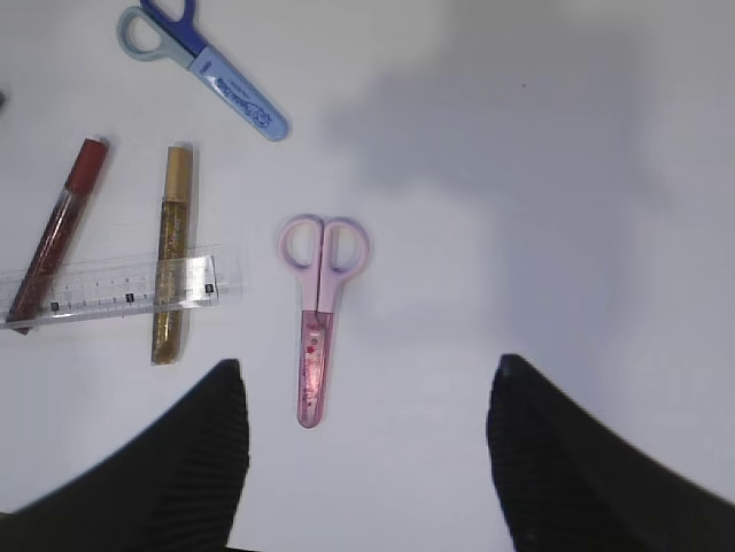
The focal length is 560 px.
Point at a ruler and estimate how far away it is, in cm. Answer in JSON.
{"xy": [110, 288], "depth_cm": 34.6}
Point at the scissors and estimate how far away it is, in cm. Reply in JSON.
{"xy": [182, 45], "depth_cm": 33.3}
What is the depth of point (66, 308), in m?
0.35
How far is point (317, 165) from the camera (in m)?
0.33
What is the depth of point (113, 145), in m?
0.35
